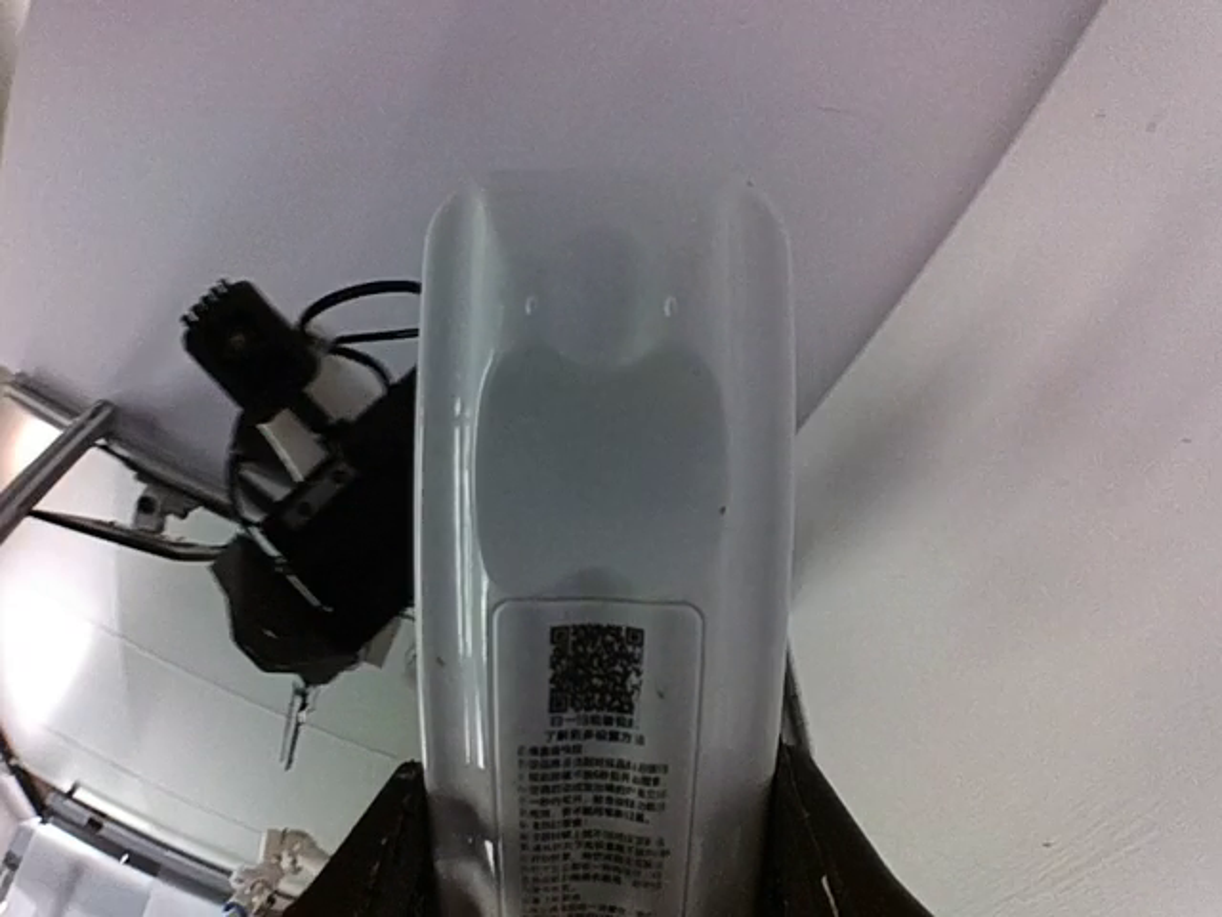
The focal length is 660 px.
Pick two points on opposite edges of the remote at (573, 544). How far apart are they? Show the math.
Actual size ~ 4.8 cm
Edge pixels: (415, 544), (791, 544)
Size in pixels = 791 - 415 = 376 px
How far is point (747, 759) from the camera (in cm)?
7.5
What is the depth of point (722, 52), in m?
0.49
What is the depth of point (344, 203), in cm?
56.3
